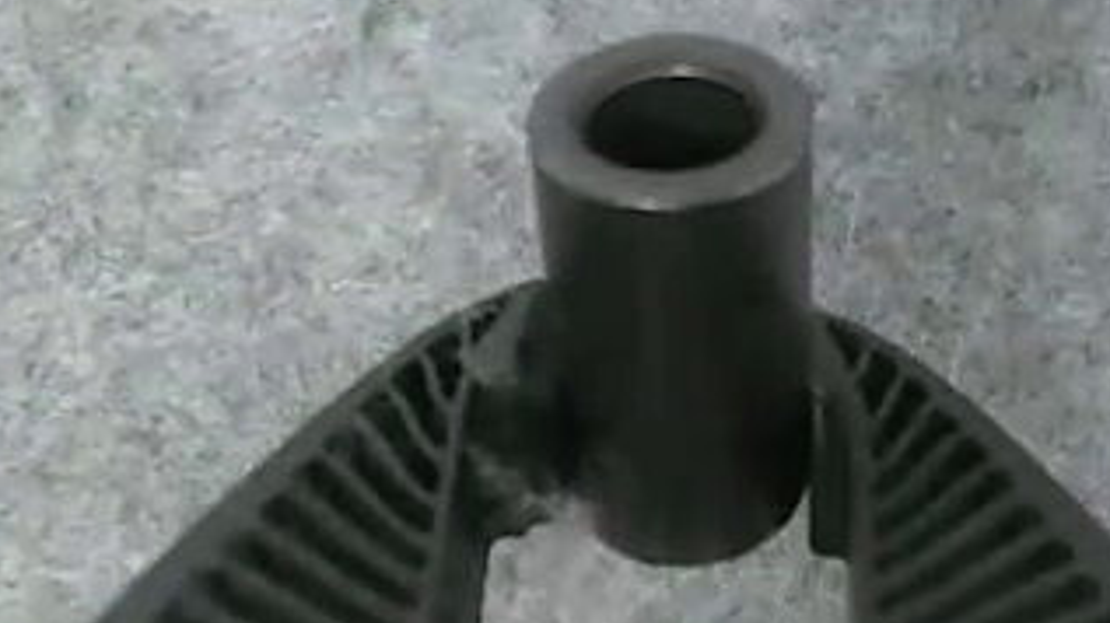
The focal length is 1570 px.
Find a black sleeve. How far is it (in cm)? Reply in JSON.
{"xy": [677, 292], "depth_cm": 11.1}
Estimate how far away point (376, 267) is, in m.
0.248
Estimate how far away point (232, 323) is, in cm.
24.5
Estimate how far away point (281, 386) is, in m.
0.241
